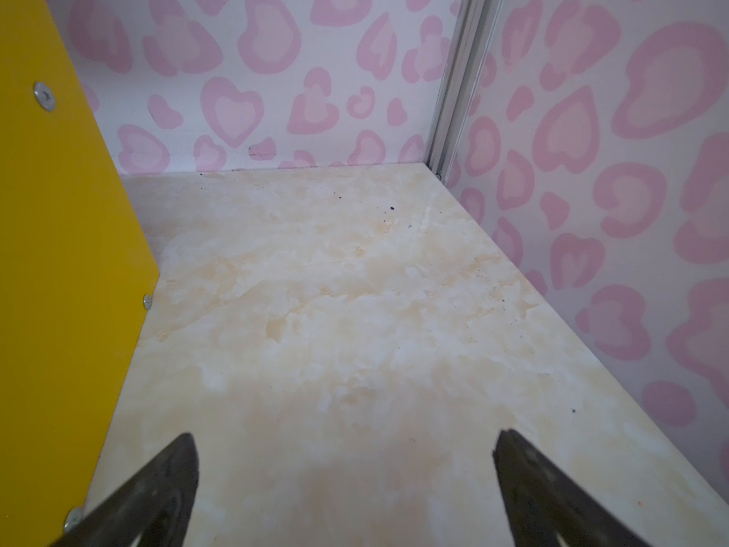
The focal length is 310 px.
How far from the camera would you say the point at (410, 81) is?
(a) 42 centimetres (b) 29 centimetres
a
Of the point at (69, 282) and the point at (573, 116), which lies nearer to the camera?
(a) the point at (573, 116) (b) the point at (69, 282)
b
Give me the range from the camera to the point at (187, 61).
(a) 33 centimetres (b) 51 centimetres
a
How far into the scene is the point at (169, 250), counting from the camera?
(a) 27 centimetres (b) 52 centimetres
a
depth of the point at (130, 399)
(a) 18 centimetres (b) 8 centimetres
a
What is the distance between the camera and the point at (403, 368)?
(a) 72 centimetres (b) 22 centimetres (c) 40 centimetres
b
